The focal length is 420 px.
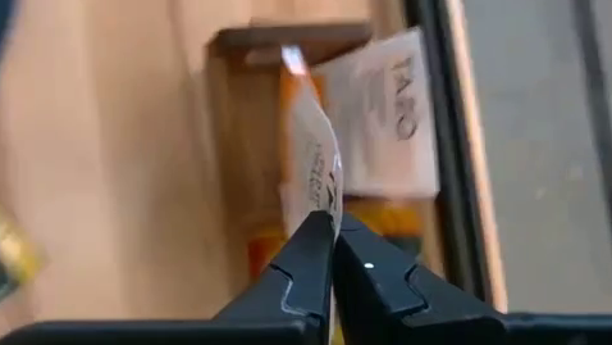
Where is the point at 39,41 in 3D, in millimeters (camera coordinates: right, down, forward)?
(-136, -67, 207)

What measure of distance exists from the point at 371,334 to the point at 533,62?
143.6 centimetres

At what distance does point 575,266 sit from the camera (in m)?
1.31

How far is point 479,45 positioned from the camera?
4.027 ft

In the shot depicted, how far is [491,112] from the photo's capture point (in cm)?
123.8

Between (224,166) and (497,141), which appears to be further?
(497,141)

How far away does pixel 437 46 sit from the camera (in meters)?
0.24

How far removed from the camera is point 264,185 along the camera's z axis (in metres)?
0.23

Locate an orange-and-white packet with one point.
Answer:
(313, 166)

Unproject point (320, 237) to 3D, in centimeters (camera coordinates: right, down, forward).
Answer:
(0.3, 1.4, 8.8)

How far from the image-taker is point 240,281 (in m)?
0.23

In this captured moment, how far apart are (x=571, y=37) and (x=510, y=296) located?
83.4 centimetres

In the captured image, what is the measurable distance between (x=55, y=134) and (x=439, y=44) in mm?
216

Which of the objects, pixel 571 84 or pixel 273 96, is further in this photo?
pixel 571 84

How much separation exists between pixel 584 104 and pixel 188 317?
58.64 inches

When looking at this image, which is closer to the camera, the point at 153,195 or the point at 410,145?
the point at 410,145

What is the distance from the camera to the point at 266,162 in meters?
0.24

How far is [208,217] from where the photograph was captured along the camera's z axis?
228mm
